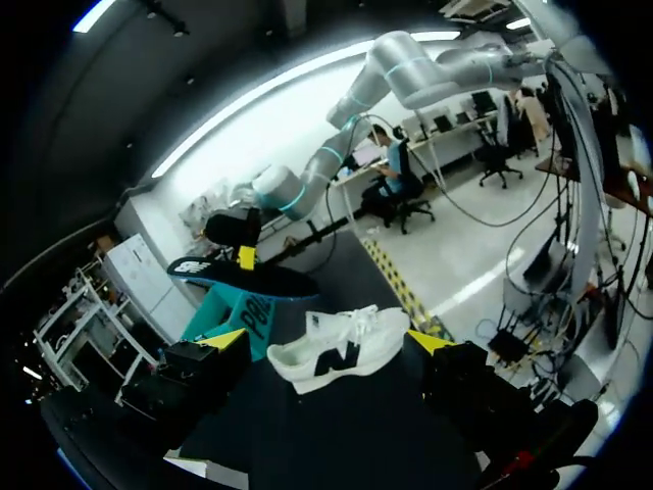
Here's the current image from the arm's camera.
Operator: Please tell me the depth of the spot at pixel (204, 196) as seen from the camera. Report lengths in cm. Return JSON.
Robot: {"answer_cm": 311.9}
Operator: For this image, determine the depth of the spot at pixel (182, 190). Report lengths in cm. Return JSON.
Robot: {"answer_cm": 305.5}
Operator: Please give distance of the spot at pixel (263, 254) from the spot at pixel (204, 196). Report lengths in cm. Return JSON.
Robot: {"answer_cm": 145.9}
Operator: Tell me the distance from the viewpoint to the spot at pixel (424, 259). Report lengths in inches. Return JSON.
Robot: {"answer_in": 69.8}
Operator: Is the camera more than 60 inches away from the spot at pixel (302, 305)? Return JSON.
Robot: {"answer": false}
